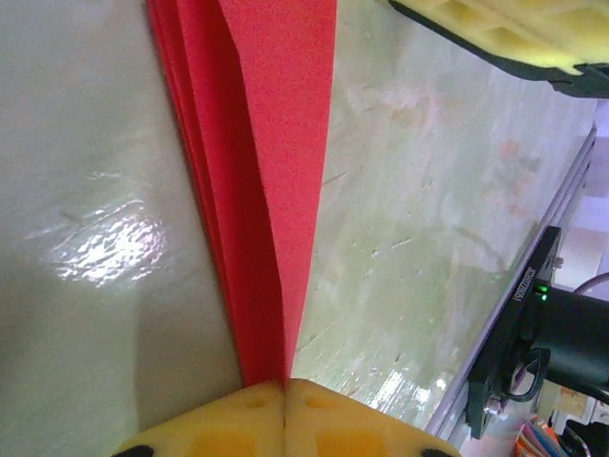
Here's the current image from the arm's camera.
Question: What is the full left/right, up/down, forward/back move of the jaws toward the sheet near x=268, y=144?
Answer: 0.1 inches to the left; 2.1 inches up; 0.0 inches forward

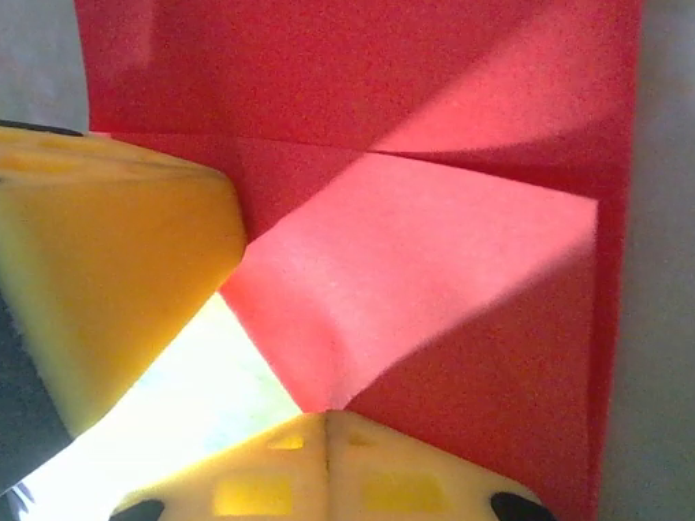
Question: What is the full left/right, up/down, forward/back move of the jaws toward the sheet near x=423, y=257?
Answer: 0.5 inches to the right; 1.5 inches up; 0.2 inches back

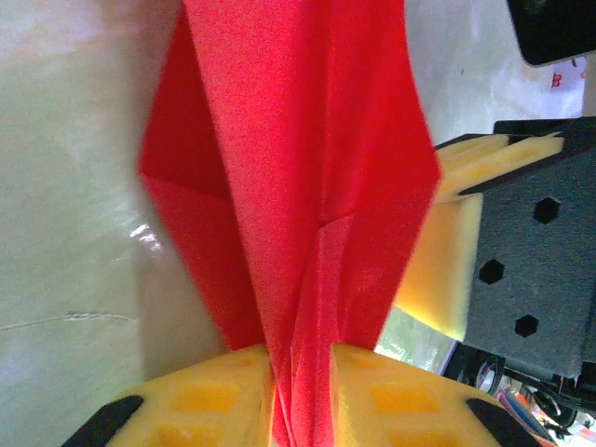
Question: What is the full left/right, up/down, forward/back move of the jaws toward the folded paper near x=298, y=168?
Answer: 0.0 inches to the left; 1.7 inches up; 0.2 inches forward

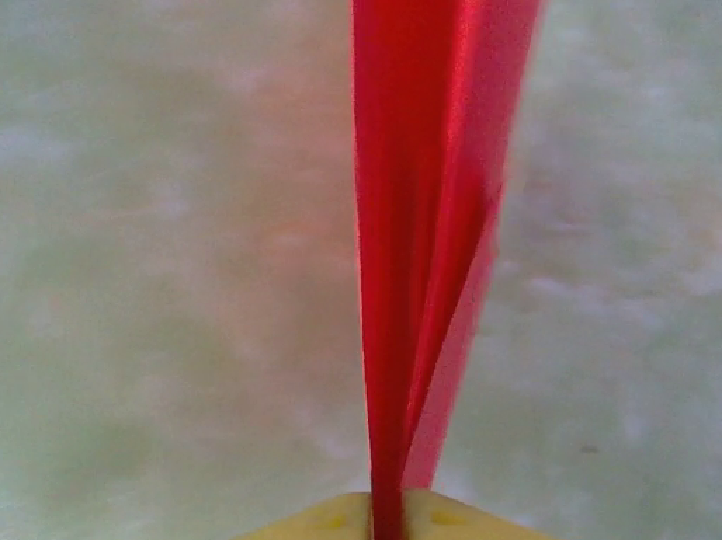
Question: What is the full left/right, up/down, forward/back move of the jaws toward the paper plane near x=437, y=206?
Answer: 0.7 inches to the right; 1.0 inches up; 4.2 inches forward

